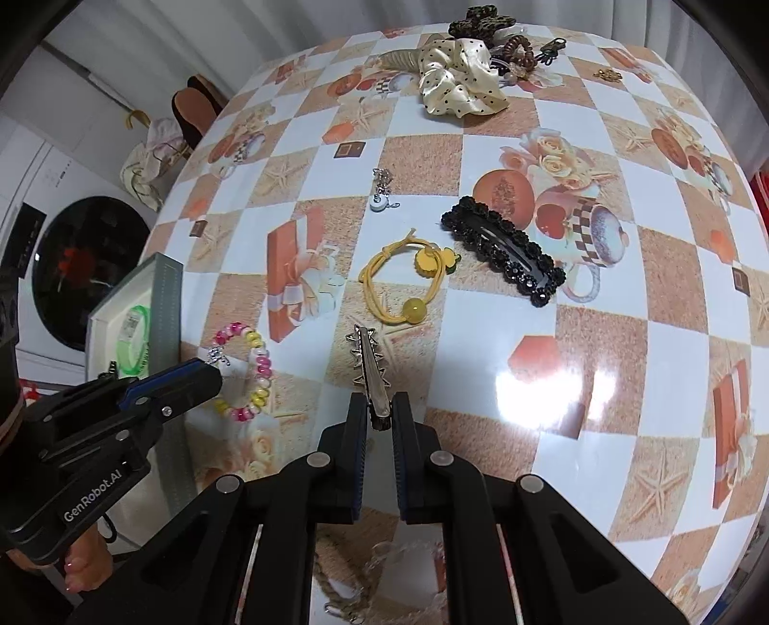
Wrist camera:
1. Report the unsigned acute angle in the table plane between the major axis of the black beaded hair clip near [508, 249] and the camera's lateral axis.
Roughly 48 deg.
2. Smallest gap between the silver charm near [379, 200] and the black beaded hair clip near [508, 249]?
Roughly 3.7 centimetres.
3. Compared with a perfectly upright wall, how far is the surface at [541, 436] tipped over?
Roughly 90 deg.
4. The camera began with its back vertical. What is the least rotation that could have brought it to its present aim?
Roughly 67 deg.
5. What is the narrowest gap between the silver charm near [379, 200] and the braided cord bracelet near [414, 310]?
Roughly 2.4 centimetres.
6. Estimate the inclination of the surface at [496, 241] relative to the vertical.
Roughly 89 deg.
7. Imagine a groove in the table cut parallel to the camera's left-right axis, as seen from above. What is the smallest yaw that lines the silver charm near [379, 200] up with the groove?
Roughly 88 deg.
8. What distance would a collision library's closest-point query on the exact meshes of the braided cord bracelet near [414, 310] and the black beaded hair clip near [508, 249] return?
Roughly 1.4 centimetres.
